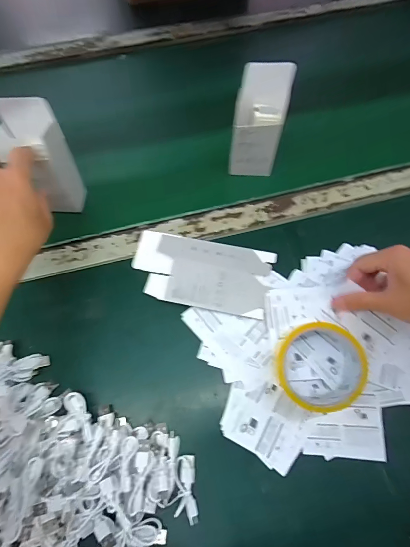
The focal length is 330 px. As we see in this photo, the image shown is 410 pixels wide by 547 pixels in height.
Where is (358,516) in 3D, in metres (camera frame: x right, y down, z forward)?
(0.165, 0.261, 0.359)

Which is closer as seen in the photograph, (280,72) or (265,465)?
(265,465)

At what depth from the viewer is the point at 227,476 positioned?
1.194 ft

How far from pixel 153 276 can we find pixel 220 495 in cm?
26.4

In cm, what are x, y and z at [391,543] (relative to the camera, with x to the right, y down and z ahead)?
(19.4, 28.0, 34.8)

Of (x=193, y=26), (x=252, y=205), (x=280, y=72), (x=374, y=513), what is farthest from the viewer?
(x=193, y=26)

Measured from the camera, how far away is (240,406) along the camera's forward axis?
1.274 ft

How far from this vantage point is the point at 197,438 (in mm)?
376

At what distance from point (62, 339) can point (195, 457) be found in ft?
0.701

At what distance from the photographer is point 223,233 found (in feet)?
1.577

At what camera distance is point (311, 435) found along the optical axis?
1.248 ft

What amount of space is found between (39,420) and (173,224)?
0.955 feet

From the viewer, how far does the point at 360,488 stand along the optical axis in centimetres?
36.4

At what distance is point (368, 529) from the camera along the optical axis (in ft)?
1.165

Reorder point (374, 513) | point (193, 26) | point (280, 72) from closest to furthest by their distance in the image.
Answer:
point (374, 513)
point (280, 72)
point (193, 26)

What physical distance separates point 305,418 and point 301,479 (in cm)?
6.2

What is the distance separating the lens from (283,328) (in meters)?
0.411

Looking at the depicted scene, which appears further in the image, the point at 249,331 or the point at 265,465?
the point at 249,331

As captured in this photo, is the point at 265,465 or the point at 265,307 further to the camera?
the point at 265,307

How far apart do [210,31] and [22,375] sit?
2.240ft

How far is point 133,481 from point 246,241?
1.037 ft

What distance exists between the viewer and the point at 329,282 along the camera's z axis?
0.439 meters

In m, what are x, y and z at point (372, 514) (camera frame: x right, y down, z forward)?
(0.179, 0.257, 0.357)
